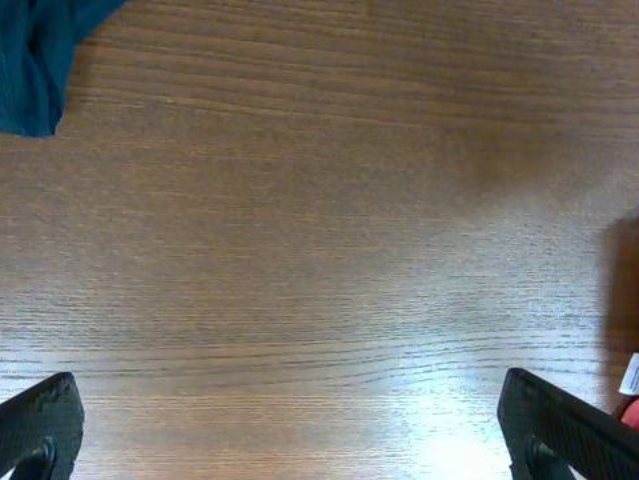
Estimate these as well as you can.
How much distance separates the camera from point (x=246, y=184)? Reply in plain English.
Point (x=246, y=184) is at a depth of 23.7cm.
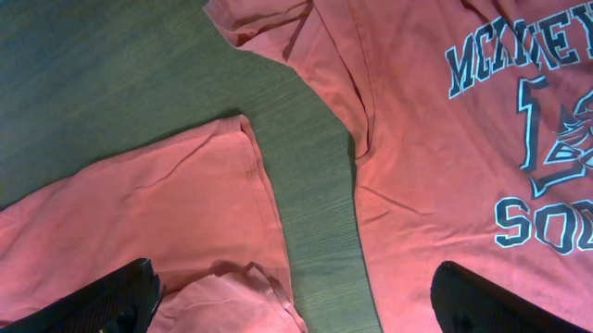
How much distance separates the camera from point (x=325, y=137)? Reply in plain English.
Point (x=325, y=137) is at a depth of 29.7cm.
